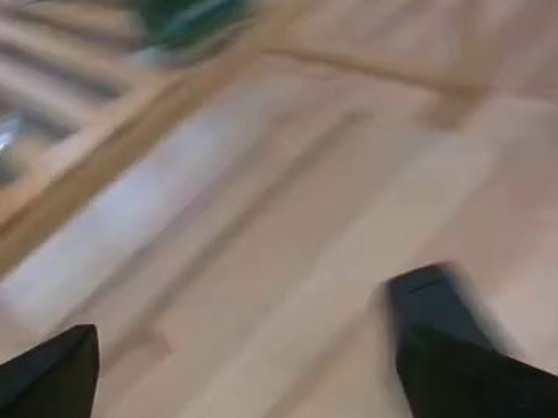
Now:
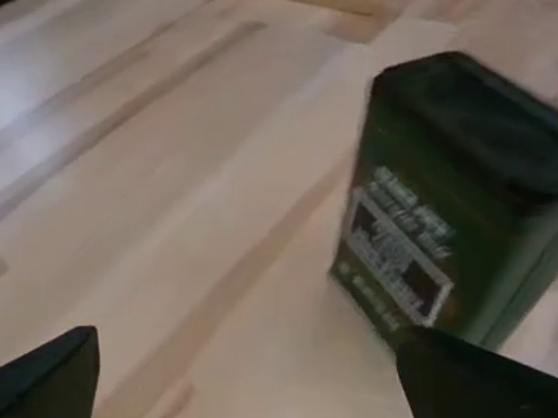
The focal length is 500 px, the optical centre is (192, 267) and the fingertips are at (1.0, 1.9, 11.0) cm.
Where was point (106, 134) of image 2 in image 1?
[235, 236]
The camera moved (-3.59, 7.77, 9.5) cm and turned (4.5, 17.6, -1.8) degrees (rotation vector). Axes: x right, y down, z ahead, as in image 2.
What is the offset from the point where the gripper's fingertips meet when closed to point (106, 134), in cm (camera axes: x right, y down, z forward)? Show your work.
Match in image 1: (235, 236)
Lens distortion: small
With the camera's turn undone = (235, 236) rotated by (-4.5, -17.6, 1.8) degrees = (80, 274)
Parallax in y = 274 - 134 = 140 px
Pixels from centre = 274 - 267 = 7 px
Depth = (focal length * move down - pixels from centre * move ahead) / parallax = (500 * 7.77 - 7 * 9.5) / 140 = (3885 - 66.5) / 140 = 3818.5 / 140 = 27.3 cm
Right of the camera = (x - centre x) * depth / focal length = (106 - 192) * 27.3 / 500 = -4.7 cm
Down from the camera = (y - centre y) * depth / focal length = (134 - 267) * 27.3 / 500 = -7.3 cm
From the fingertips = (right, down, depth) - fingertips = (-4.7, -7.3, 27.3) - (1.0, 1.9, 11.0) = (-5.7, -9.2, 16.3) cm
Between the fingers? no
